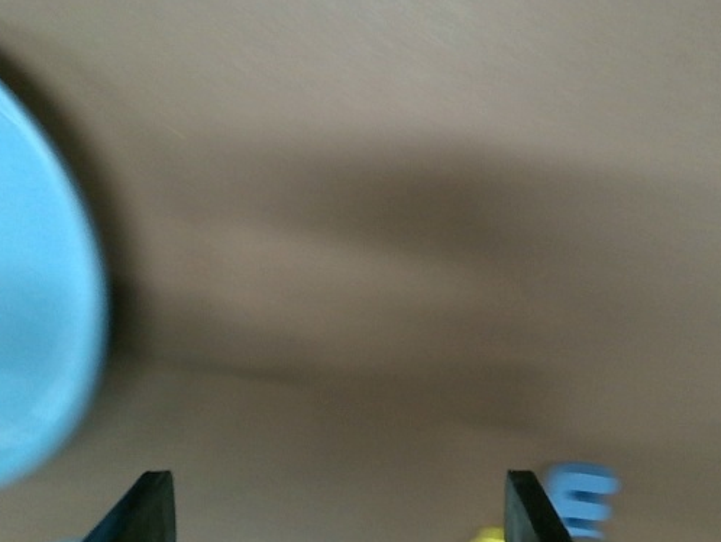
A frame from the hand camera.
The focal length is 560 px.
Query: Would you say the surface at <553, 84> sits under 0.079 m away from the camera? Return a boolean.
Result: False
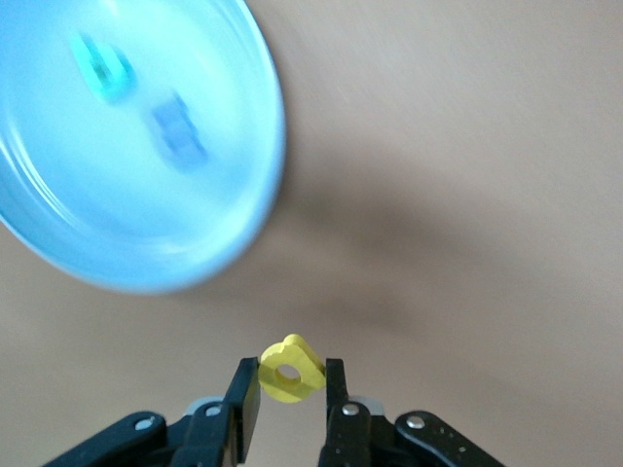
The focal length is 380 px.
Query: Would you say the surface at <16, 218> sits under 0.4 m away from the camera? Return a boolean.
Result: True
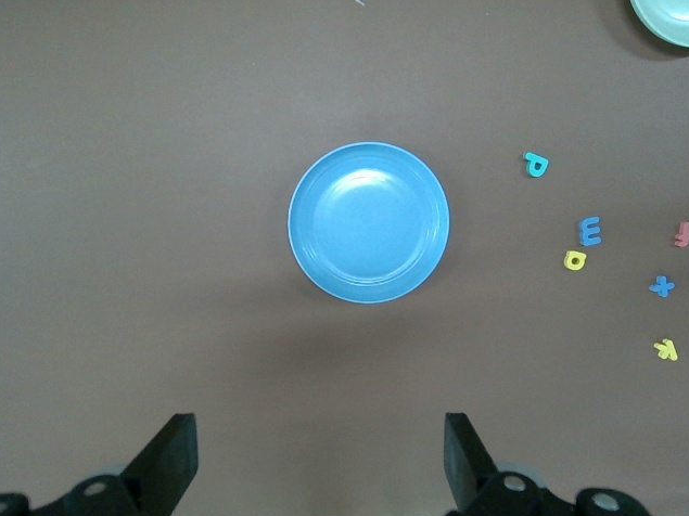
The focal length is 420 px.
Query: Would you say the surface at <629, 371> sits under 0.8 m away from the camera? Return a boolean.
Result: True
